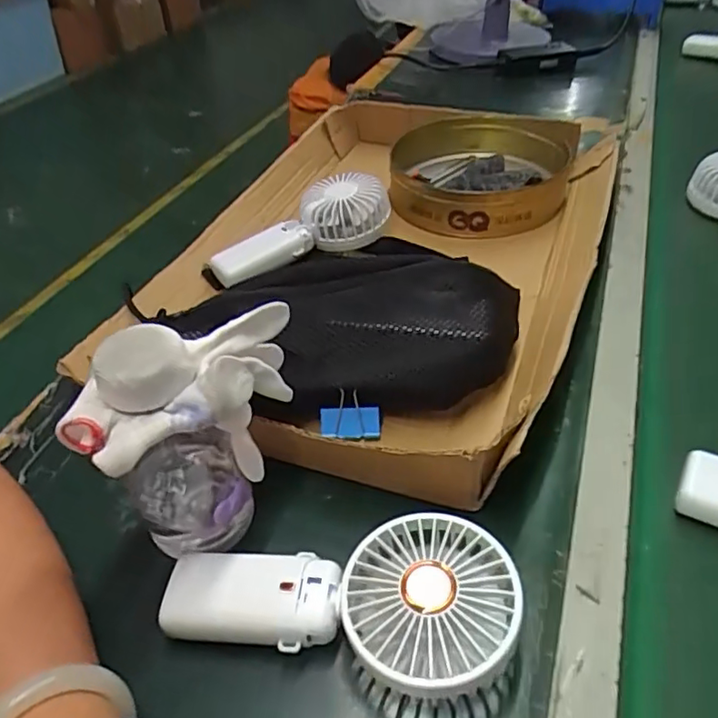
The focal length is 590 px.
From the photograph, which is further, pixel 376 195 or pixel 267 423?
pixel 376 195

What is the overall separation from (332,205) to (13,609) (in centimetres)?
39.4

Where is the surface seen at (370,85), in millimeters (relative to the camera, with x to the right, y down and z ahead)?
(17, -399, 865)

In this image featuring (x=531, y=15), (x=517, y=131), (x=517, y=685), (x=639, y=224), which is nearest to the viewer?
(x=517, y=685)

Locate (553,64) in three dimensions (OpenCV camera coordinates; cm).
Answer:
(30.4, -46.0, 92.8)

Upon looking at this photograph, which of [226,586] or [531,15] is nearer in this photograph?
[226,586]

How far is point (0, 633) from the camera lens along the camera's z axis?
0.28 metres

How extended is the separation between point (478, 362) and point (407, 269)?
9.2 cm

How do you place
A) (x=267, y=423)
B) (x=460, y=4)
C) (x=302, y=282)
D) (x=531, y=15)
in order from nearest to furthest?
(x=267, y=423) → (x=302, y=282) → (x=460, y=4) → (x=531, y=15)

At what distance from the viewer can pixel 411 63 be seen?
0.89 meters

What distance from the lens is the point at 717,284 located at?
0.57m

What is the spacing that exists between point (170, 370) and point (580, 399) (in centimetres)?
29.9

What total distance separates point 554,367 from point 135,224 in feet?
6.04

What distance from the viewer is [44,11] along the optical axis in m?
2.31

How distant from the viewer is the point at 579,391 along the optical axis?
43.8 cm

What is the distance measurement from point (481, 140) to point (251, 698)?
0.63m

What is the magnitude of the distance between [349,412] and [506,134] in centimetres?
45.2

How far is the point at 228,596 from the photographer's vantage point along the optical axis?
1.026ft

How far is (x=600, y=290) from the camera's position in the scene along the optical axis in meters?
0.50

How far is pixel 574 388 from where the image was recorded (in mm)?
438

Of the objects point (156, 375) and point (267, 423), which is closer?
point (156, 375)

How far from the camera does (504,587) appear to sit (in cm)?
28.9

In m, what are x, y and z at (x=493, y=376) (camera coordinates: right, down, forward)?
(0.097, 0.013, 0.425)
